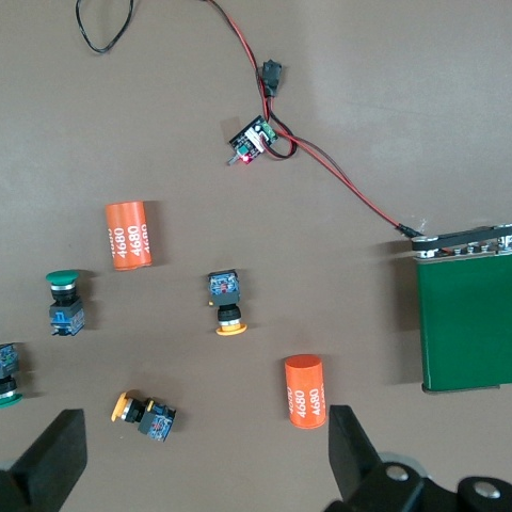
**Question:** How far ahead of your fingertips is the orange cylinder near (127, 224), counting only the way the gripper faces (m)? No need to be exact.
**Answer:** 0.33m

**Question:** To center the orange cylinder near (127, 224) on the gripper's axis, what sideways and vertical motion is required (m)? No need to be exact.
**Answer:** 0.12m left, then 0.08m up

